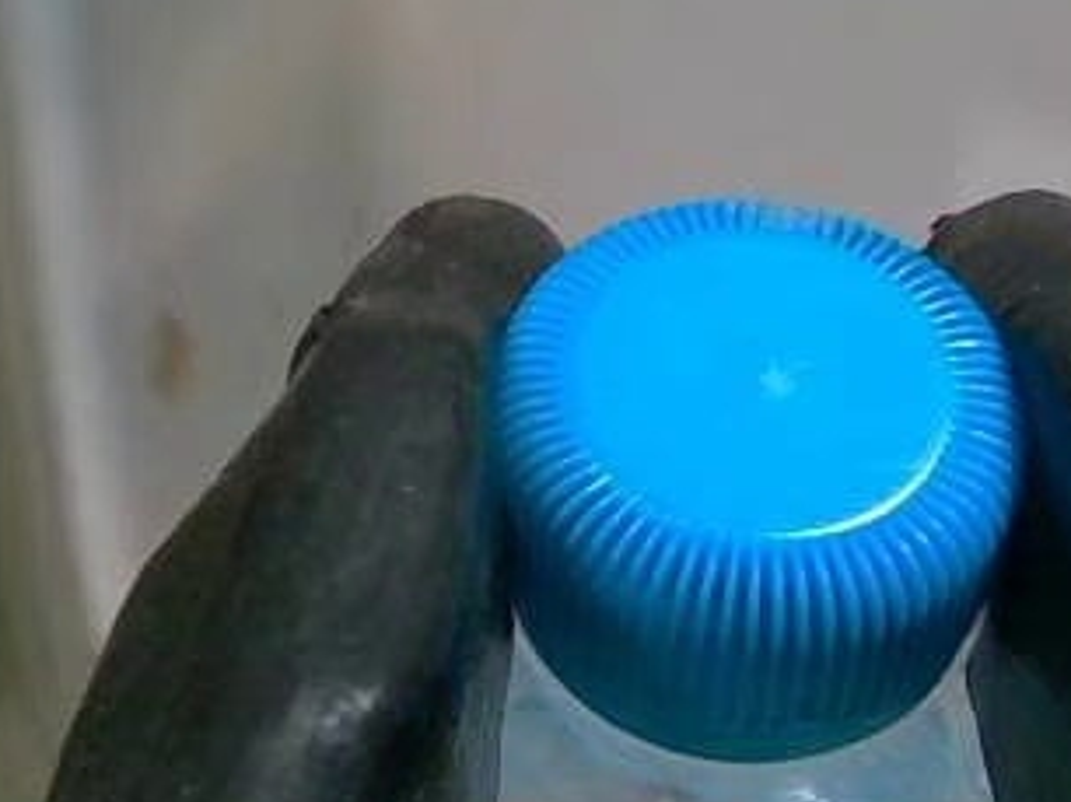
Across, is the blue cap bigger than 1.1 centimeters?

yes

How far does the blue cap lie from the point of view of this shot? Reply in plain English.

The blue cap is at a depth of 7 centimeters.

